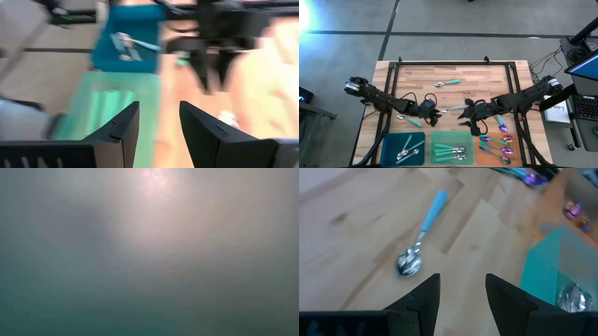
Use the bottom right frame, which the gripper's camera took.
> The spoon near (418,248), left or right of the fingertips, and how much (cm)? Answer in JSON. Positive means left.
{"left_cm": 5.1}
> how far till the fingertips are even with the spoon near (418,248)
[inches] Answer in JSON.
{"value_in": 3.6}
